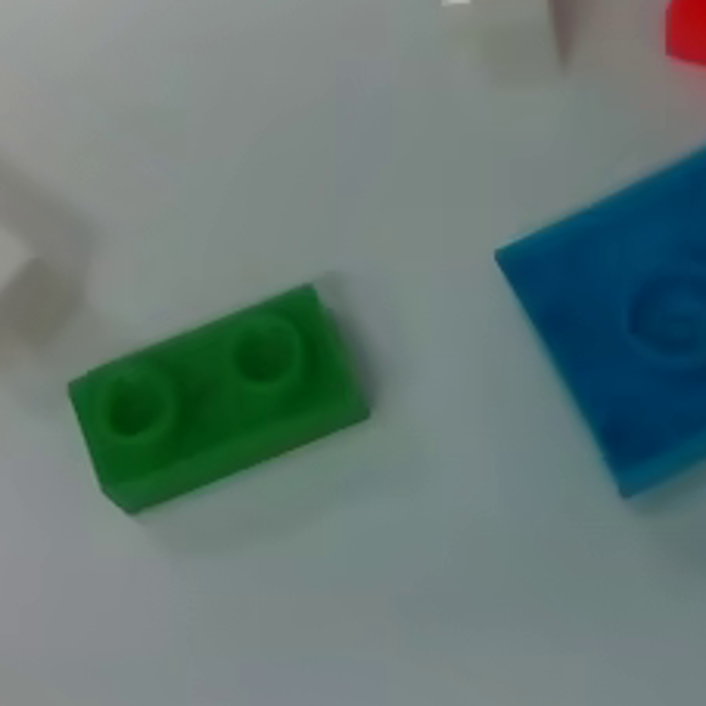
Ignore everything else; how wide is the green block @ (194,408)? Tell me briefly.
Somewhere near 17 mm.
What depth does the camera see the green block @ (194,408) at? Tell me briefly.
Depth: 220 mm.
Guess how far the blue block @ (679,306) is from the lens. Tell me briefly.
219 mm or so.
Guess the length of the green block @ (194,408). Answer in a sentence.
I make the green block @ (194,408) about 32 mm.
